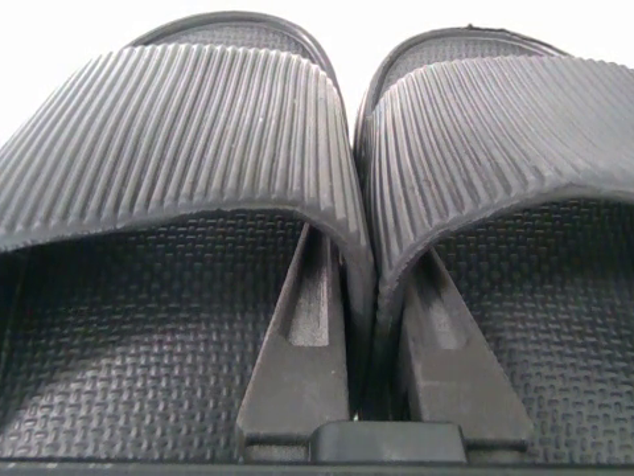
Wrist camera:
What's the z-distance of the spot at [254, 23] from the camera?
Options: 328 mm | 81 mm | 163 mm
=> 163 mm
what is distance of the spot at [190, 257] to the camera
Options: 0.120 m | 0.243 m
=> 0.120 m
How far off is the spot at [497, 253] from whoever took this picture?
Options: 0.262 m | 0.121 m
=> 0.121 m
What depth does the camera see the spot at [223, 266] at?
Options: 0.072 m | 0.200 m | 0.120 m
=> 0.120 m
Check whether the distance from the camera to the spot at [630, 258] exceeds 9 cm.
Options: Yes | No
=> Yes
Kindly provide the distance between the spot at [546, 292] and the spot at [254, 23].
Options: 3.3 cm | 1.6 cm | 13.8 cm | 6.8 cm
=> 13.8 cm
